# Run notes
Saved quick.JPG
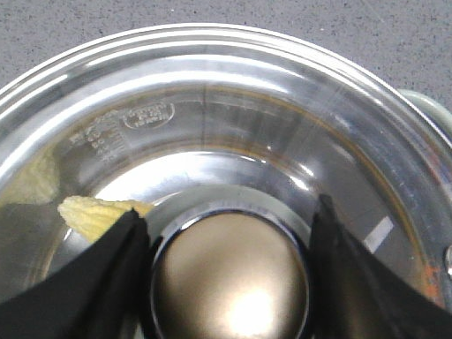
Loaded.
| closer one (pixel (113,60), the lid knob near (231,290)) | the lid knob near (231,290) |
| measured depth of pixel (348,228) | 0.226m |
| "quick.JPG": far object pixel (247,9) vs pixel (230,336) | pixel (247,9) |
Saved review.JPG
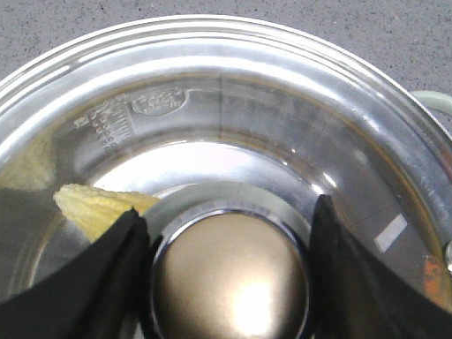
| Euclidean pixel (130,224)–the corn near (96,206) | 0.125m |
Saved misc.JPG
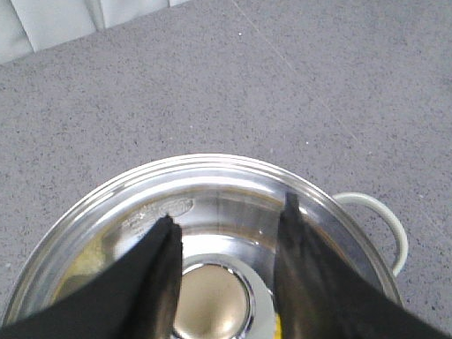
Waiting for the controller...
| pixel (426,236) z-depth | 0.440m |
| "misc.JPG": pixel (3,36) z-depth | 0.521m |
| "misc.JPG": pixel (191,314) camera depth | 0.208m |
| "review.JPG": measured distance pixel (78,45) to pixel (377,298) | 0.164m |
